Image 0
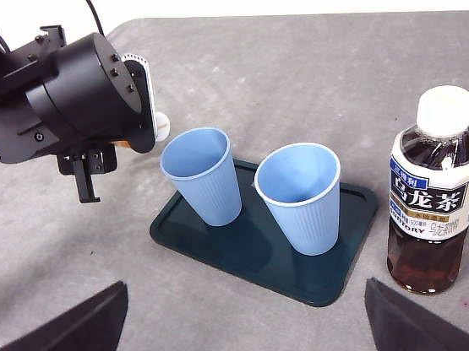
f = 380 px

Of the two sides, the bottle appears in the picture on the right.
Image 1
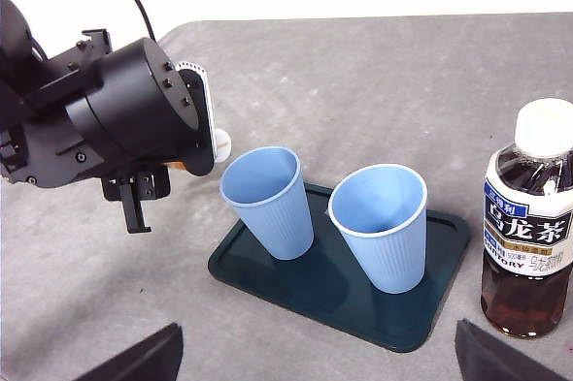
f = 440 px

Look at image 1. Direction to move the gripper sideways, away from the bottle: left.
